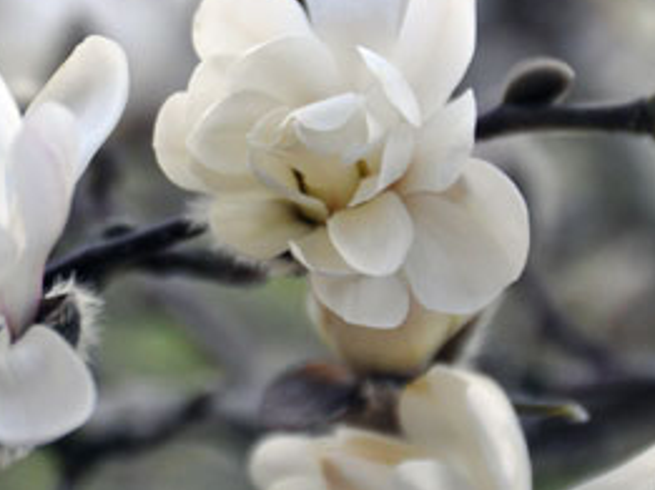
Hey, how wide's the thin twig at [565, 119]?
0.4 centimeters
